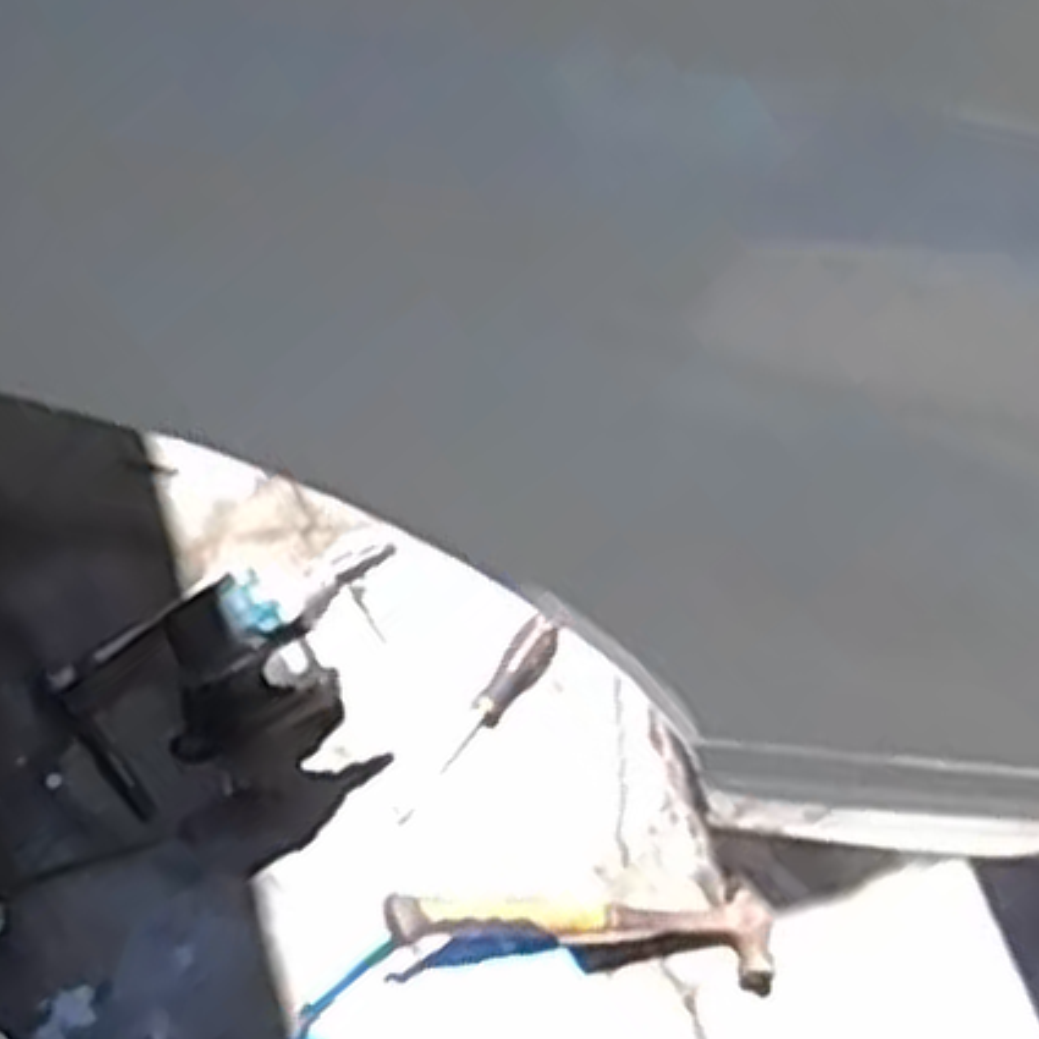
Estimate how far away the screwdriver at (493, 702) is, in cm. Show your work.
Opposite edges: (546, 616), (447, 772)
Real size across the view ≈ 15.8 cm
Size in the image = √((546 - 447)² + (772 - 616)²) = 185 px
Focal length ≈ 1700 px
Depth = focal length · real size / size in the image = 1700 · 15.8 / 185 = 145.2 cm
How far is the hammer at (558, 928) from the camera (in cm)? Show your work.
Opposite edges: (385, 898), (772, 947)
Real size across the view ≈ 31.6 cm
Size in the image = √((772 - 385)² + (947 - 898)²) = 390 px
Depth = focal length · real size / size in the image = 1700 · 31.6 / 390 = 137.7 cm
